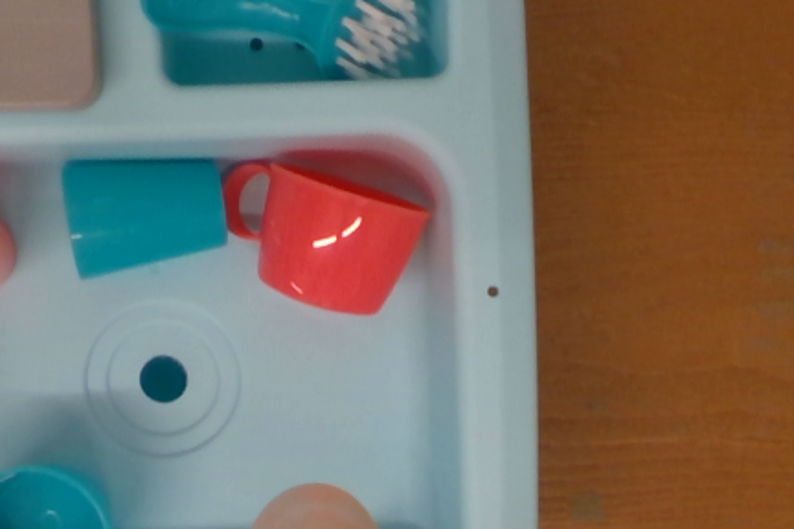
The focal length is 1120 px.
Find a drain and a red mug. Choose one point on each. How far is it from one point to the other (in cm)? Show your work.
Drain: pixel (164, 379), depth ≈ 42.4 cm
Red mug: pixel (337, 234), depth ≈ 37.2 cm
Offset in the image plane ≈ 8.2 cm
Depth offset = 42.4 - 37.2 = 5.2 cm
Total distance = sqrt(offset in the image plane^2 + depth offset^2) = sqrt(8.2^2 + 5.2^2) = 9.7 cm
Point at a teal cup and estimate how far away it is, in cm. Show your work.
Pixel: (144, 215)
Edge pixels: (69, 220), (221, 198)
Span in pixels = sqrt((221 - 69)^2 + (220 - 198)^2) = 154 px
Actual span ≈ 5.3 cm
Depth = focal length * actual span / span in pixels = 1120 * 5.3 / 154 = 38.5 cm
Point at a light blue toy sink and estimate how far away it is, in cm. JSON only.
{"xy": [489, 427], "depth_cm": 36.6}
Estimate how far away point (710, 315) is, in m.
0.467
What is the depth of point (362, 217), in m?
0.370
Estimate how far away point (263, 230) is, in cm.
38.9
